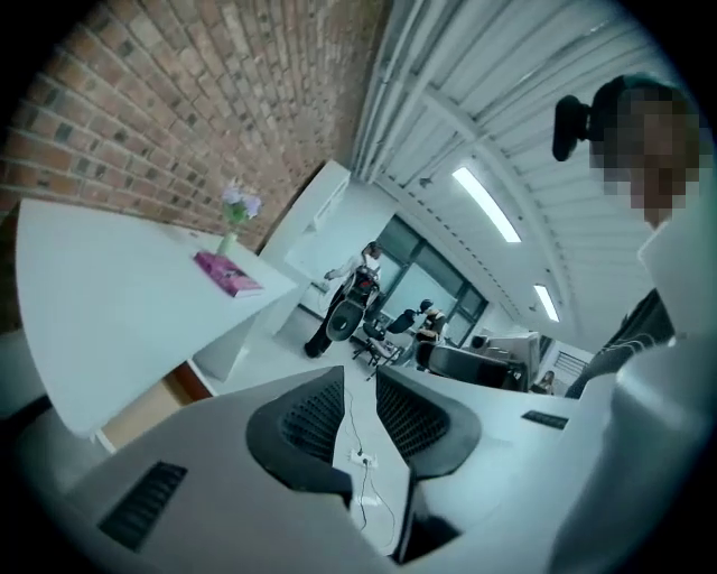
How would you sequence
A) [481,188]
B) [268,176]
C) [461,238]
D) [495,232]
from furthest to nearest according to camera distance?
[461,238], [495,232], [481,188], [268,176]

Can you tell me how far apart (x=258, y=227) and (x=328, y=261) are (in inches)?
71.31

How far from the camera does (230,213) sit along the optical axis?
589 mm

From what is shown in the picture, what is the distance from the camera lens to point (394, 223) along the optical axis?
12.377ft

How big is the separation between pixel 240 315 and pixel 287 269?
147.3cm

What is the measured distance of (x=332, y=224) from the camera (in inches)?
124.90

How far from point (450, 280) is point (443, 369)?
4.650 meters

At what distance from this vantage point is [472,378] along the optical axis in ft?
0.442

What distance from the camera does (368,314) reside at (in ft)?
12.544

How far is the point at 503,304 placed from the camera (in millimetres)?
4125

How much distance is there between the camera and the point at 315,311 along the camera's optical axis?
3.431 meters

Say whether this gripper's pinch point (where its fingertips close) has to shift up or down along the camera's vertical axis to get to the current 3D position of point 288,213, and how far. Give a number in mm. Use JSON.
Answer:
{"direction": "up", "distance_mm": 864}

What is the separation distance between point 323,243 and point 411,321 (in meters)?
2.235

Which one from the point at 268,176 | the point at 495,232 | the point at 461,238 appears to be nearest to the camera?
the point at 268,176

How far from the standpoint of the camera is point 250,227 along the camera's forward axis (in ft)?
4.374

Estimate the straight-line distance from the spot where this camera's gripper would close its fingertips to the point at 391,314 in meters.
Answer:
3.961

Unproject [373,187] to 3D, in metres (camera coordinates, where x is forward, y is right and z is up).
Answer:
(3.223, 0.298, 2.050)

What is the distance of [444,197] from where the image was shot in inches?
107.67

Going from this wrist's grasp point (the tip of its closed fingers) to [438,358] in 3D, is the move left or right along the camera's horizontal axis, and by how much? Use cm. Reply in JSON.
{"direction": "right", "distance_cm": 6.6}

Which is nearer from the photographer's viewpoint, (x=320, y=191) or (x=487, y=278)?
(x=320, y=191)

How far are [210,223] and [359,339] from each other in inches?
119.06

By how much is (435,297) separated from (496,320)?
224.6 cm

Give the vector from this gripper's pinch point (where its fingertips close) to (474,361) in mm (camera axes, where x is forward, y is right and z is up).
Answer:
(25, 102, -19)

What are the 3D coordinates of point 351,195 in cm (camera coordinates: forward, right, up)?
(316.4, -16.3, 182.5)

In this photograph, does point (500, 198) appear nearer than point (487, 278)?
Yes

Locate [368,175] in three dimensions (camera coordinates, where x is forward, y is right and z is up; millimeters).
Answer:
(2905, 167, 2127)

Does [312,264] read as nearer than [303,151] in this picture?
No
